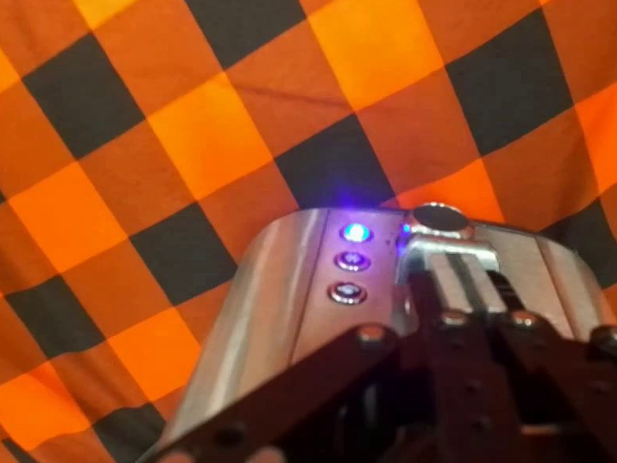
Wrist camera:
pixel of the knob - 440,218
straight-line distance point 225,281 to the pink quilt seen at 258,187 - Pink quilt not visible
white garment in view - No
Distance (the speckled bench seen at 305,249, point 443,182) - Not in view
